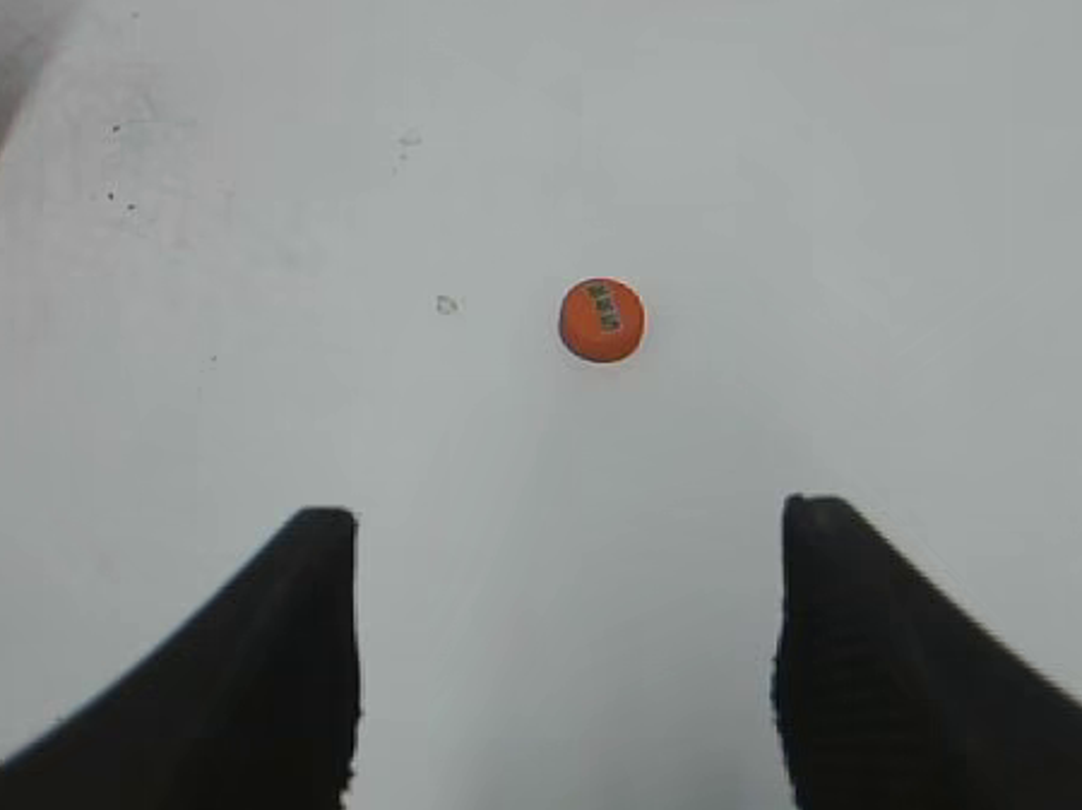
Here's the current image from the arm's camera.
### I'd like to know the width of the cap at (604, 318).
30 mm.

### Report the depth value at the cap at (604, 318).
401 mm.

